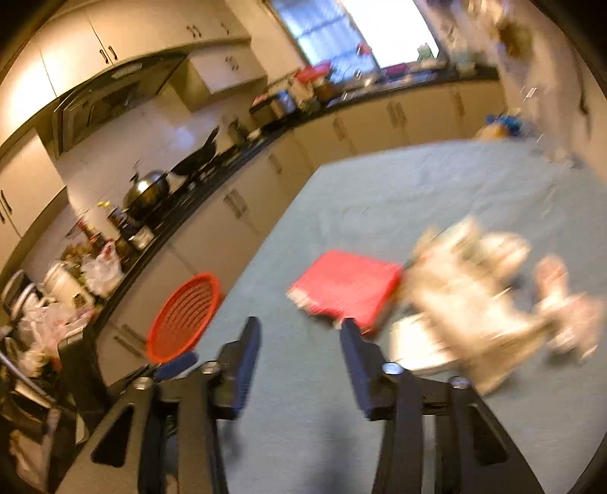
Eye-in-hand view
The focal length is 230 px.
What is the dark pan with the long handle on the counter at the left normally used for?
Cooking or frying food
Find the depth of the blurred wrappers located at x=481, y=285. Use cm.
12.0 cm.
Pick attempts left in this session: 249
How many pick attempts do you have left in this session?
249 pick attempts
please estimate depth for the red box located at x=347, y=288
Use cm.
23.6 cm.
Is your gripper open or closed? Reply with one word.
Open
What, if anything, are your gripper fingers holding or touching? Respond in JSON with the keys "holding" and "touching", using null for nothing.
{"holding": null, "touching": null}
